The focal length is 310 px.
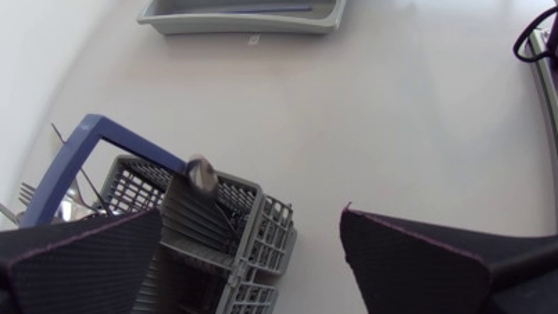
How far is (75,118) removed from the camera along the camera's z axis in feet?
1.68

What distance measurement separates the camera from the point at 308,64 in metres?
0.39

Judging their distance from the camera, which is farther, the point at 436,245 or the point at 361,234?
the point at 361,234

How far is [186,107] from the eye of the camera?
0.42 m

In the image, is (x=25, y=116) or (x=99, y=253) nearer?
(x=99, y=253)

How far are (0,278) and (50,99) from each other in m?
0.75

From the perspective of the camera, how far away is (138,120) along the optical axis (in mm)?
448

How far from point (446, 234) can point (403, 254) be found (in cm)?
1.2

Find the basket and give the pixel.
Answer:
[233,242]

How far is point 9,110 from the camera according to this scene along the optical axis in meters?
0.48

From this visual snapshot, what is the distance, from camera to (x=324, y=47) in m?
0.40

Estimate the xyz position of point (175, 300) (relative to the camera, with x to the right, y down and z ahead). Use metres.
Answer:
(-0.085, 0.125, 0.240)

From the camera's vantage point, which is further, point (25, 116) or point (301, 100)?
point (25, 116)

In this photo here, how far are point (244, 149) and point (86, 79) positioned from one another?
43.9cm

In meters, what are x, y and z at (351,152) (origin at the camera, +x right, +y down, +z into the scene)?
(0.077, -0.004, 0.325)

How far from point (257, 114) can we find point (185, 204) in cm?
17.6

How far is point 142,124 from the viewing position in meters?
0.44

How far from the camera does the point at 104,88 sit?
20.49 inches
